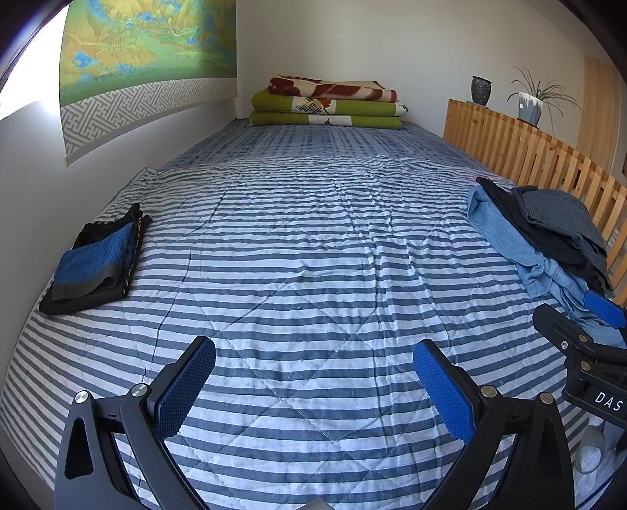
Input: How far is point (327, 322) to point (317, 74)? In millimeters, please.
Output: 1784 millimeters
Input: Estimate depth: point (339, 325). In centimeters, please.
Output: 27.5 centimeters
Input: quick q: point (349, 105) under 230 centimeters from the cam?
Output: Yes
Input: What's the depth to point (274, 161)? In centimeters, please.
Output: 67.5 centimeters
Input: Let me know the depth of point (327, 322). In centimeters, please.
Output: 27.7 centimeters
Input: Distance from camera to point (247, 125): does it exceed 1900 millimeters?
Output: No
